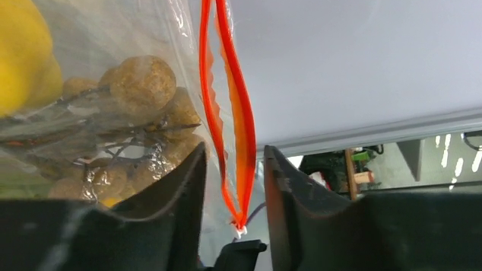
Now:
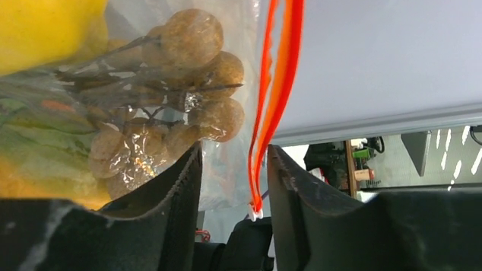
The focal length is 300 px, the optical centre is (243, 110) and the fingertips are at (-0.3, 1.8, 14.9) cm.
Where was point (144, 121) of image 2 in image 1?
[106, 161]
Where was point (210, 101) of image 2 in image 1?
[170, 141]
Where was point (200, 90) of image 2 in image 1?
[158, 131]
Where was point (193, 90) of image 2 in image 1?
[151, 131]
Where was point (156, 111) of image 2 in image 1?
[119, 150]
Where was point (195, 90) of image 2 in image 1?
[153, 131]
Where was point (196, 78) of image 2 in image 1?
[151, 121]
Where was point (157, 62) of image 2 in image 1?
[110, 109]
